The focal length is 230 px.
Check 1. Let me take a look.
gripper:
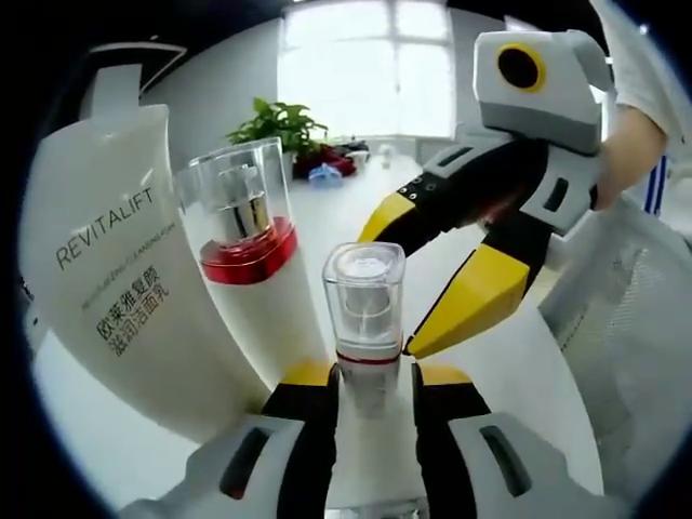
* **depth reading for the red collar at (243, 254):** 2.9 inches
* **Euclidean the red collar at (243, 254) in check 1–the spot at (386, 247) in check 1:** 2.1 inches
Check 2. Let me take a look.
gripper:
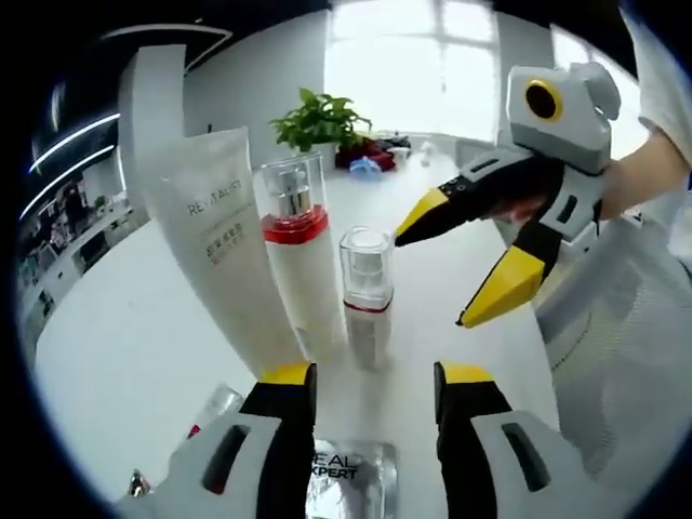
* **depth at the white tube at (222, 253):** 3.2 inches
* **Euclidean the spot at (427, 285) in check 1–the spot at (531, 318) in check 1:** 5.1 inches
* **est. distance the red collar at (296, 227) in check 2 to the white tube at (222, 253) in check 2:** 2.0 inches
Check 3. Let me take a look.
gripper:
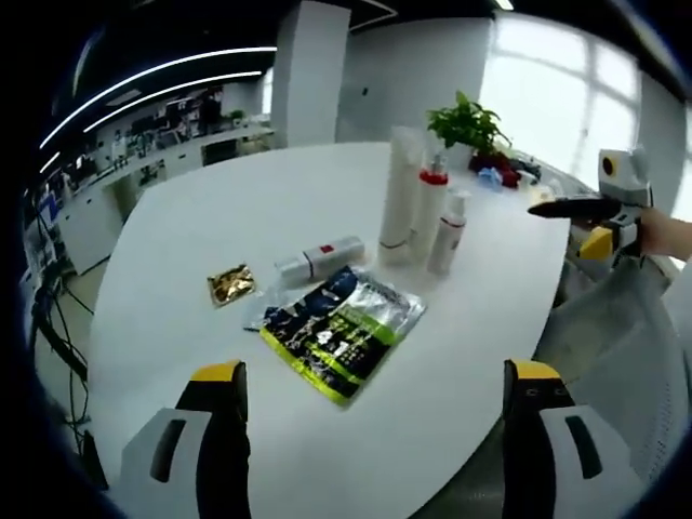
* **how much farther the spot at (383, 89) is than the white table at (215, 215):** 76.2 inches
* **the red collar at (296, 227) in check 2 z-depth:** 4.9 inches
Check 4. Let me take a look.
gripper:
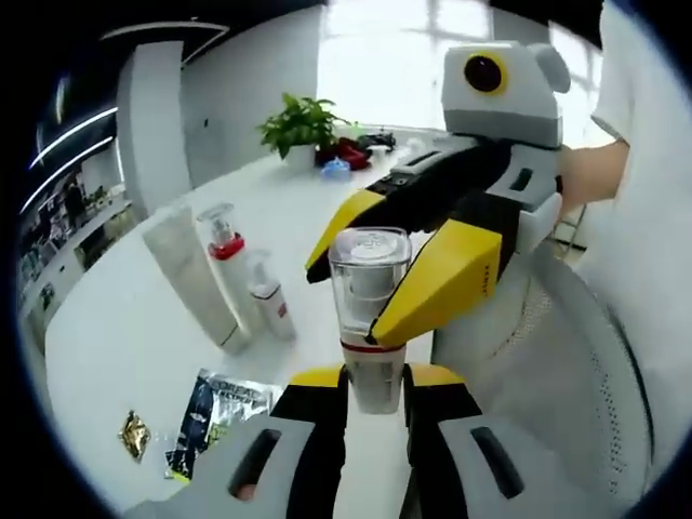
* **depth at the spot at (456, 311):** 2.8 inches
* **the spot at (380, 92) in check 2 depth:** 65.9 inches
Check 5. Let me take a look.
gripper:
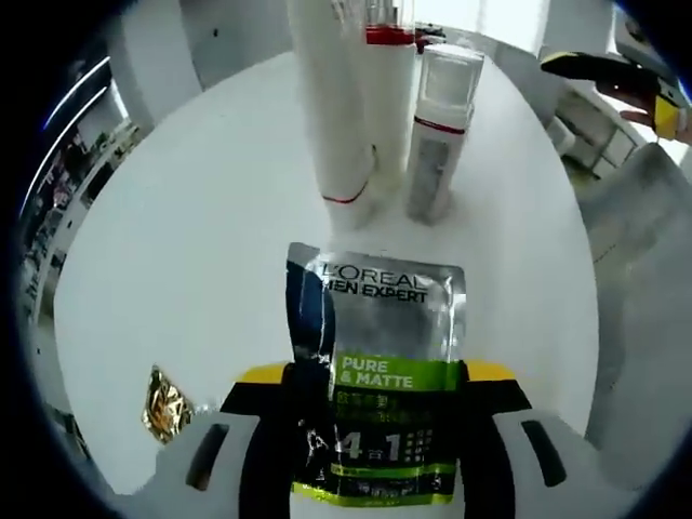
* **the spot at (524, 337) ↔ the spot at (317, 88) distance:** 7.2 inches
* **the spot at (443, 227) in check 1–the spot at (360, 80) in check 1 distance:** 87.0 inches
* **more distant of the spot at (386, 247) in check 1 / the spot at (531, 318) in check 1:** The spot at (531, 318) in check 1
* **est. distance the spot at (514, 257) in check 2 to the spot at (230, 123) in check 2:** 120.8 inches
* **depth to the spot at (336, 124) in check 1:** 71.3 inches
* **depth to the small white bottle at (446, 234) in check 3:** 11.0 inches
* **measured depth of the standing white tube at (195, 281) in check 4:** 6.8 inches
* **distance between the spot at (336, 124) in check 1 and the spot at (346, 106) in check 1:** 8.0 inches
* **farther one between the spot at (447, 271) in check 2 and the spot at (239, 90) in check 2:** The spot at (239, 90) in check 2
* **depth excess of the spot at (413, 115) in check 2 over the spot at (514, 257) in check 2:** 65.0 inches
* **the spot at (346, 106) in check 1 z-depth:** 67.4 inches
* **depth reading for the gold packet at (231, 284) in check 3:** 10.3 inches
